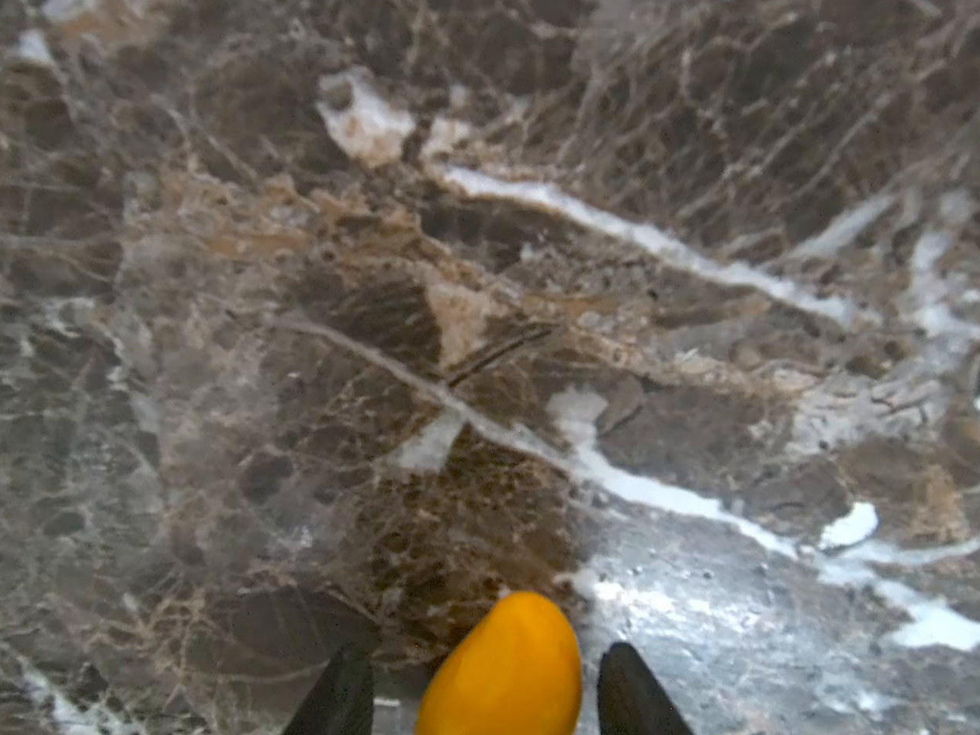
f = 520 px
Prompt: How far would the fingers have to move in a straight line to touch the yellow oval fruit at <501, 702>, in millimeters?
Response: 7 mm

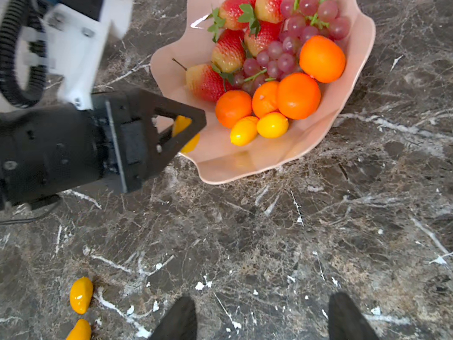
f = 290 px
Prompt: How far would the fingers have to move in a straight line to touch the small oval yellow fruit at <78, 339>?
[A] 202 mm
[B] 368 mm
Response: [B] 368 mm

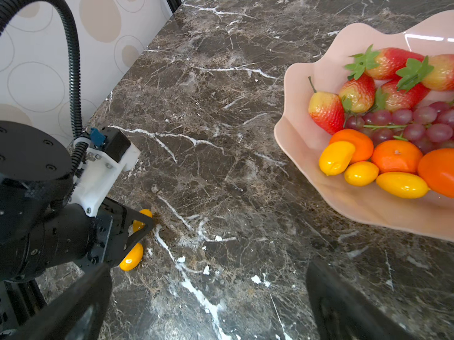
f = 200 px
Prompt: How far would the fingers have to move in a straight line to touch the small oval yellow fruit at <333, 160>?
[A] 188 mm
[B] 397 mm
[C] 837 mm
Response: [A] 188 mm

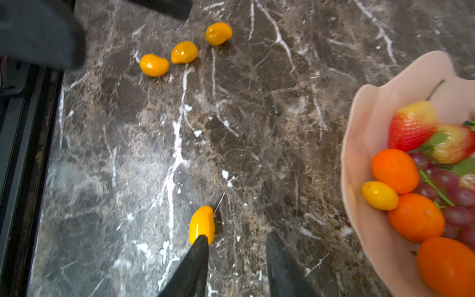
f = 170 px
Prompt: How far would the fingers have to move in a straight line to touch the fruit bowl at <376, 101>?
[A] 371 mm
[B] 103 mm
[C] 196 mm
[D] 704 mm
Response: [C] 196 mm

